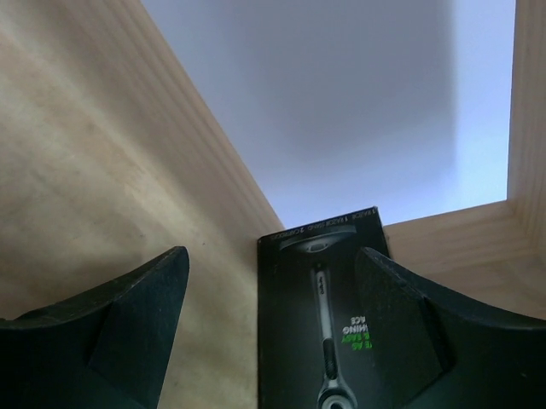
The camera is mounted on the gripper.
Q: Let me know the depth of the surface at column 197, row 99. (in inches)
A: 9.3
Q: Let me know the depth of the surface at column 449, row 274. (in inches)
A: 11.0
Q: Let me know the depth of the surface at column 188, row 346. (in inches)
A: 6.6
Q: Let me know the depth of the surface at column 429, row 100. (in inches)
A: 12.1
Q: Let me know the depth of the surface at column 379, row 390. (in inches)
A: 7.3
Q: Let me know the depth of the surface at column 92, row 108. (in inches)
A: 5.8
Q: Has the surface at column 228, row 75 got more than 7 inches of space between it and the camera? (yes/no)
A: Yes
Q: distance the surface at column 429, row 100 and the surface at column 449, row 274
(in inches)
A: 6.2
